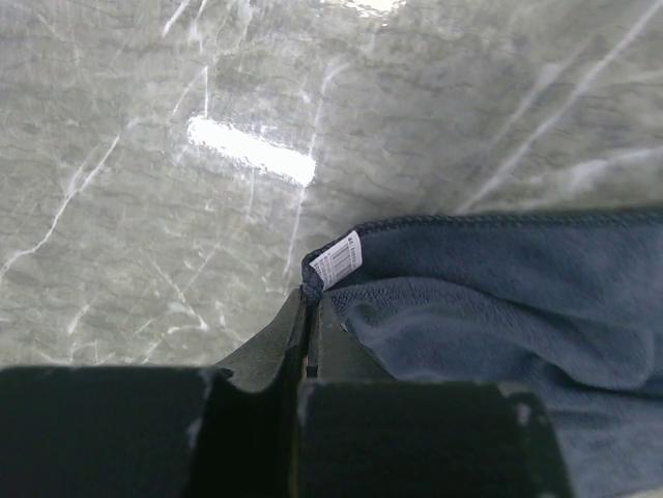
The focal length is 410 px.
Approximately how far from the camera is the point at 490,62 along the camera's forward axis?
0.498ft

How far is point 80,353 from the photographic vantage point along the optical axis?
238mm

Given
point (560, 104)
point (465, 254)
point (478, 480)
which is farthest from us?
point (465, 254)

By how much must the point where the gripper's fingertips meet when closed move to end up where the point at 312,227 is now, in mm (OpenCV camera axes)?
(-2, -29, 39)

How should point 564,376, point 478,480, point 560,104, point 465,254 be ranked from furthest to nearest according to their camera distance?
point 564,376
point 465,254
point 560,104
point 478,480

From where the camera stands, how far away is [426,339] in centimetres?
20.2

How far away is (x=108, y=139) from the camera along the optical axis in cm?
17.9

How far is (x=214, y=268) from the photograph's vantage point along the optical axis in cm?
20.3

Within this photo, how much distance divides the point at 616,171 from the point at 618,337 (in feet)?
0.266

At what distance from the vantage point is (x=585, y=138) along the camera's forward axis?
0.525 feet

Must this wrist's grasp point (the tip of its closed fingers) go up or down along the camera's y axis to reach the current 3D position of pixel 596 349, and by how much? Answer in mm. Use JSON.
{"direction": "down", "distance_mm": 29}

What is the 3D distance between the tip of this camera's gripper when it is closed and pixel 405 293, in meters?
0.056

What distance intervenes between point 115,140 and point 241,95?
0.062 meters

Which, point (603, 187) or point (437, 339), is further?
point (437, 339)

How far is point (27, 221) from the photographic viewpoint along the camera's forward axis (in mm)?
202

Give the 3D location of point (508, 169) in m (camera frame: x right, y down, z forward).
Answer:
(0.074, -0.034, 0.168)

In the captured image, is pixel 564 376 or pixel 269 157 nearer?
pixel 269 157

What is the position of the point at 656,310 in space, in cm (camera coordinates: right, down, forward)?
(14.9, 2.7, 18.3)

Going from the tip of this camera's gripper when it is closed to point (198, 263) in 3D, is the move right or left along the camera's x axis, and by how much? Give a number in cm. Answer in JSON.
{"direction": "left", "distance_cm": 6.0}

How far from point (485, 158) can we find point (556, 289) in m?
0.071

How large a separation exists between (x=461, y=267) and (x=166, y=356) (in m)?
0.170

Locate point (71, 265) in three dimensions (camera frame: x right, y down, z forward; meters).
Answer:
(-0.136, 0.007, 0.211)

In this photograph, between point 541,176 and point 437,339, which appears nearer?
point 541,176

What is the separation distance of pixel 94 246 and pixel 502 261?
199mm

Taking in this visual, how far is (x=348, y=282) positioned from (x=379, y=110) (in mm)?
78

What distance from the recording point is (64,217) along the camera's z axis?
0.199 metres

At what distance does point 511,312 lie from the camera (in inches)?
7.52
